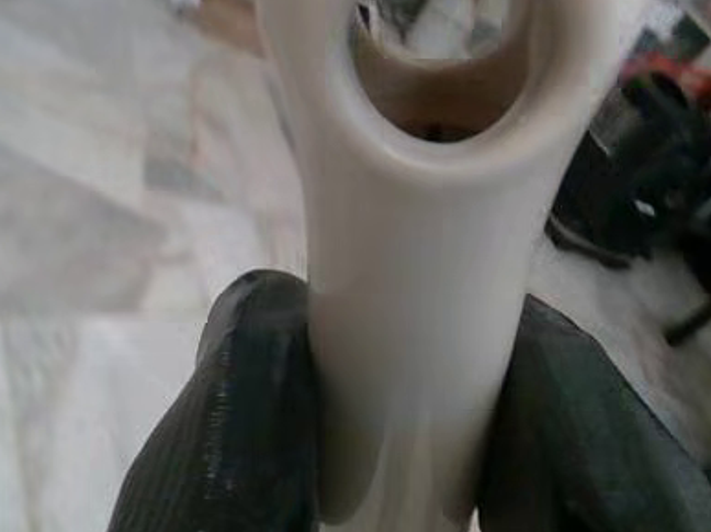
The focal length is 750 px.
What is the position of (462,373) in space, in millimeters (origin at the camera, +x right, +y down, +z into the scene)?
(10, 10, 72)

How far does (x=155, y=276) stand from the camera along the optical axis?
1102 millimetres

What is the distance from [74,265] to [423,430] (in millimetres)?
1043

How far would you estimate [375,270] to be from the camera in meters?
0.065

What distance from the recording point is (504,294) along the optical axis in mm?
69

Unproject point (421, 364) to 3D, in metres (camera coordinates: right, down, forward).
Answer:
(0.006, 0.009, 0.071)

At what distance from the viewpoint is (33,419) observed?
0.866 meters

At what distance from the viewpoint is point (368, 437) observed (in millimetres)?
77

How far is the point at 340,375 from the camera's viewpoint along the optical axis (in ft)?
0.242

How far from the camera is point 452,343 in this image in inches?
2.74

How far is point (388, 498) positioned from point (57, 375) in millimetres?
918

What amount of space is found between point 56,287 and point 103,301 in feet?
0.215

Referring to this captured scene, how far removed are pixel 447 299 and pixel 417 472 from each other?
23 millimetres

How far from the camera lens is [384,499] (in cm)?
8.3

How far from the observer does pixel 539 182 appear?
64 millimetres

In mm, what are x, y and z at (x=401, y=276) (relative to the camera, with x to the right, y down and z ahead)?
(4, 1, 65)
